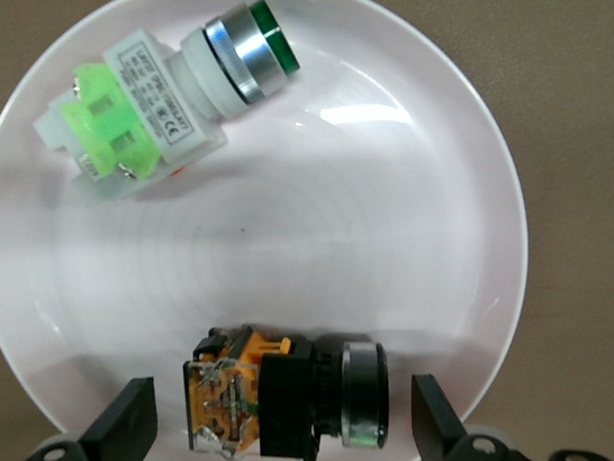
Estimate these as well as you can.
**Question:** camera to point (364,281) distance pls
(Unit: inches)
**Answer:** 6 inches.

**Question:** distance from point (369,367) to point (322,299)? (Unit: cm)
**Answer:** 3 centimeters.

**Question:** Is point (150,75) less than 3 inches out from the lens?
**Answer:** Nope.

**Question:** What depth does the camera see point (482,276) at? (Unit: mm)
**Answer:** 153 millimeters.

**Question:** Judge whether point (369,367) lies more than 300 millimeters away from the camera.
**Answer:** Nope.

